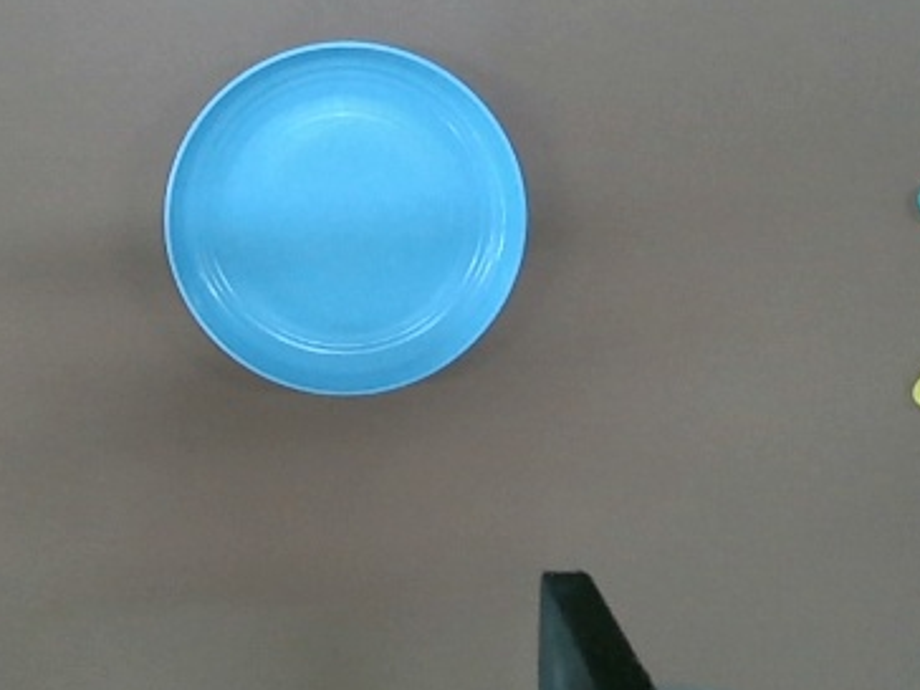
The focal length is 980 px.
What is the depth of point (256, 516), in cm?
59.3
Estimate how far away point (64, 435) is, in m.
0.581
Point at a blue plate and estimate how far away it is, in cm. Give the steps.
Pixel: (345, 218)
Edges: (165, 218), (524, 218)
Span in the image = 524 - 165 = 359 px
Physical span ≈ 19.6 cm
Depth = focal length * physical span / span in the image = 980 * 19.6 / 359 = 53.5 cm
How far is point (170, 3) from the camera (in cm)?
53.4
